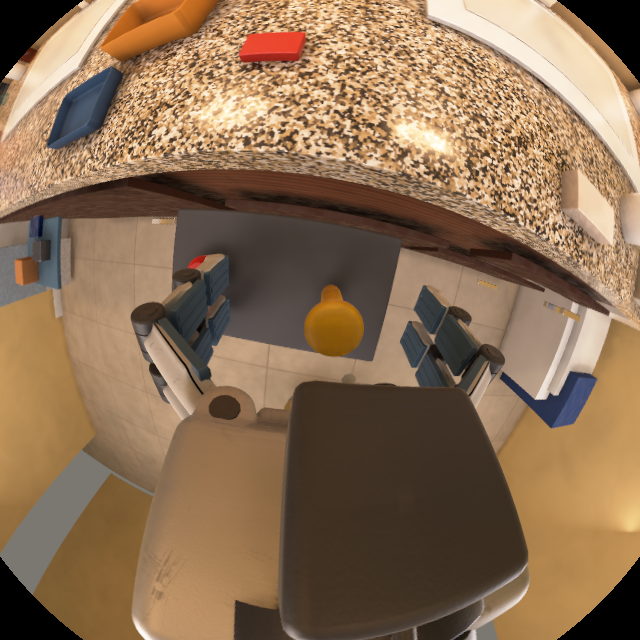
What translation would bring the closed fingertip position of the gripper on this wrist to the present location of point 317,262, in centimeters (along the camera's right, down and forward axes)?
(-0.4, -2.6, 0.1)

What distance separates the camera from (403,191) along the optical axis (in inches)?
7.90

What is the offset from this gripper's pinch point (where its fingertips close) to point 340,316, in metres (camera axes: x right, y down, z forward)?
(0.005, 0.010, -0.066)

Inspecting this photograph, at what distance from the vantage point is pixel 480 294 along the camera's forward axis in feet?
3.57

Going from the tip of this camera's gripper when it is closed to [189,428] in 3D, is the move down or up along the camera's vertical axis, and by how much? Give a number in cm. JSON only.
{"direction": "down", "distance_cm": 3.4}

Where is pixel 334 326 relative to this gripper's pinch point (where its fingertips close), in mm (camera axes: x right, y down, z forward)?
(3, 13, -65)

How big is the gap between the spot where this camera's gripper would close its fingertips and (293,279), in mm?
25

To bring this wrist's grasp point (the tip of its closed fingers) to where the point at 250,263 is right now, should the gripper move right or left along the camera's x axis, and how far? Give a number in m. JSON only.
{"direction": "left", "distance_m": 0.048}

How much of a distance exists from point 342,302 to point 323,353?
0.02 metres

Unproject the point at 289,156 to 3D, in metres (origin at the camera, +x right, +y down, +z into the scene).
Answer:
(-0.025, -0.132, 0.162)

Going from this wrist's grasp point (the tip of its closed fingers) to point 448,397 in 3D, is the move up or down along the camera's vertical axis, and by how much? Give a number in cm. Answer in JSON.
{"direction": "down", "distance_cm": 2.4}

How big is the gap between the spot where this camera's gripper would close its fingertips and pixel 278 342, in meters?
0.05

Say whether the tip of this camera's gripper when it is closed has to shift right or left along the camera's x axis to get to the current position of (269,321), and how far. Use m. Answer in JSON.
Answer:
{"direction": "left", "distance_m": 0.037}

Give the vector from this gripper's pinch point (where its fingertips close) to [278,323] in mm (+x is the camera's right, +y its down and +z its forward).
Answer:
(-31, 14, 14)

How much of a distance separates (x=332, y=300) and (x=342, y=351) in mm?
19

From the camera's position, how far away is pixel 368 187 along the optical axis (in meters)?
0.34

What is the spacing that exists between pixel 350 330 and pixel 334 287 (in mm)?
62

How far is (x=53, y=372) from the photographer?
3.651 ft

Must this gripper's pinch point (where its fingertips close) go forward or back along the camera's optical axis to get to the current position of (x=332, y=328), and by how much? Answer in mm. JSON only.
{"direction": "back", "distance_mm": 64}

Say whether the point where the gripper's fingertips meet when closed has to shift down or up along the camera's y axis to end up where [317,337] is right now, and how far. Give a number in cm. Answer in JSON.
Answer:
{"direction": "down", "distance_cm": 1.7}
